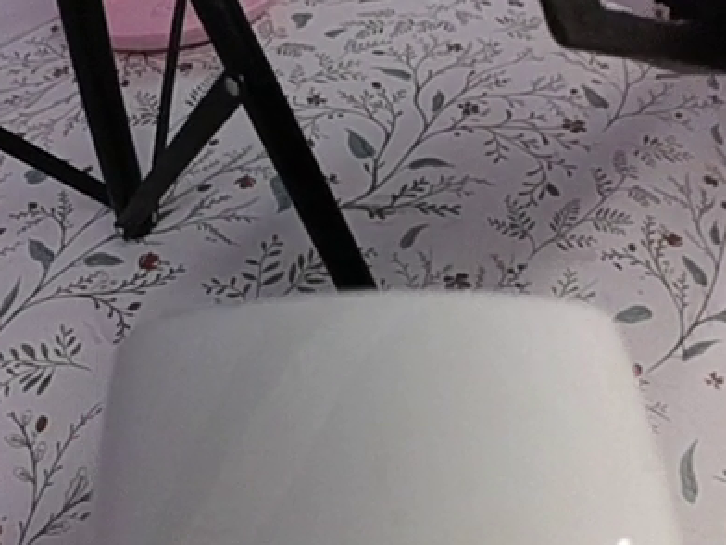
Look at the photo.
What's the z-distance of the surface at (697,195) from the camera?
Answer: 37.8 cm
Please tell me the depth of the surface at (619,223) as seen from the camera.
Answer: 35.4 cm
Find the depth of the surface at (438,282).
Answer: 31.7 cm
